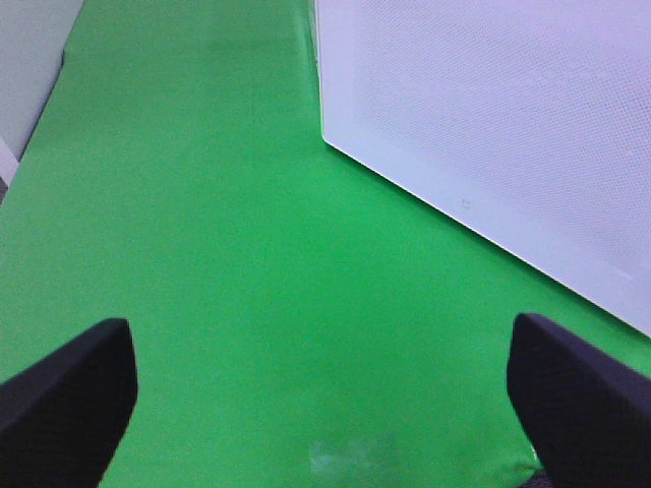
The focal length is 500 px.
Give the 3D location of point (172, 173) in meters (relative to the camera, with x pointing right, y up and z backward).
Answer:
(-0.160, 0.052, -0.534)

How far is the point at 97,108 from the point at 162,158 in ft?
0.46

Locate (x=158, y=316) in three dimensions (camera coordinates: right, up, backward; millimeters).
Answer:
(-137, -79, -419)

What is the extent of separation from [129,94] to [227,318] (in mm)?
366

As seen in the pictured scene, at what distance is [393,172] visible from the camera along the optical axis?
470 mm

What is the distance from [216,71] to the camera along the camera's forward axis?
2.164 ft

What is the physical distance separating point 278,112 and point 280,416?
14.08 inches

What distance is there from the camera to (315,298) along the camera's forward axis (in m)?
0.42

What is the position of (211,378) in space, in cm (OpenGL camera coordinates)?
(-8.5, -11.8, -38.0)

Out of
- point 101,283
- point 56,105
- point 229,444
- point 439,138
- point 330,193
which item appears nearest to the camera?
point 229,444

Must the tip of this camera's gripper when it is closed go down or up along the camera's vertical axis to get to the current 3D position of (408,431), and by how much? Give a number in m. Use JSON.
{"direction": "down", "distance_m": 0.112}

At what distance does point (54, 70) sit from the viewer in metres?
0.69

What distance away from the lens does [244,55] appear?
26.85 inches

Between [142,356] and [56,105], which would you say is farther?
[56,105]

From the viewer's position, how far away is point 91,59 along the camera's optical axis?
27.44 inches

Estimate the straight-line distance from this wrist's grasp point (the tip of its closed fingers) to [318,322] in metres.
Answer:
0.29

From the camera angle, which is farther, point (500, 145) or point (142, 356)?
point (142, 356)

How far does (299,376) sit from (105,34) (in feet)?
2.02

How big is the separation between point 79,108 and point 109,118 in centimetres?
4.9

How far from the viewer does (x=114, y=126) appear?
1.951 feet

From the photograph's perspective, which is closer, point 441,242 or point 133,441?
point 133,441

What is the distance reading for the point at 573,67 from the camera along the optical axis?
0.914 feet

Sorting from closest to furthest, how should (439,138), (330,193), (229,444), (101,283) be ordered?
(229,444) < (439,138) < (101,283) < (330,193)

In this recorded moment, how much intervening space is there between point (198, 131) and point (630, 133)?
1.441ft

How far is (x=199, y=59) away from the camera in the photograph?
0.68m

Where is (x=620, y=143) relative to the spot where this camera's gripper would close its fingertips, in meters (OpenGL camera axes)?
(0.164, 0.075, -0.159)

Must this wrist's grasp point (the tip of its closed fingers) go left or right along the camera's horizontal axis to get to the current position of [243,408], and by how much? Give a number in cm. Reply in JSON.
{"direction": "left", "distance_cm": 5.8}
